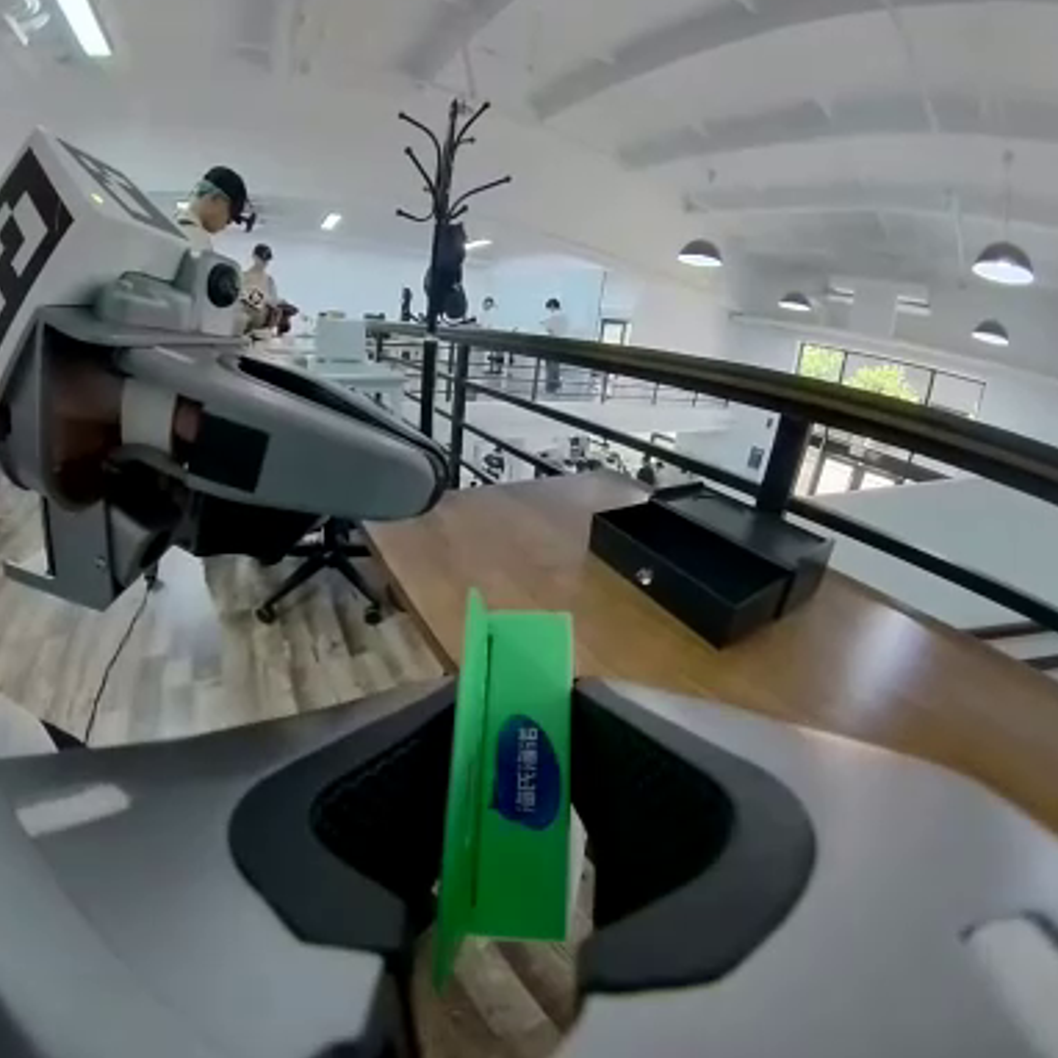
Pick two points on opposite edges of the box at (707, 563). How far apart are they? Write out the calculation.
Real span ≈ 28.3 cm
Opposite edges: (600, 515), (797, 604)
Span in pixels = √((797 − 600)² + (604 − 515)²) = 216 px
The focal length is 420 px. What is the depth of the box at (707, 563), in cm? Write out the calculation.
Distance from the camera = focal length × real span ÷ span in pixels = 420 × 28.3 ÷ 216 = 55.0 cm
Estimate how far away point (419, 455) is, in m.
0.132
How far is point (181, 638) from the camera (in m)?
1.134
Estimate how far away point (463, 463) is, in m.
1.898
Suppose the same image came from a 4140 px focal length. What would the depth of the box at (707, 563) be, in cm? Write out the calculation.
Distance from the camera = focal length × real span ÷ span in pixels = 4140 × 28.3 ÷ 216 = 542.4 cm
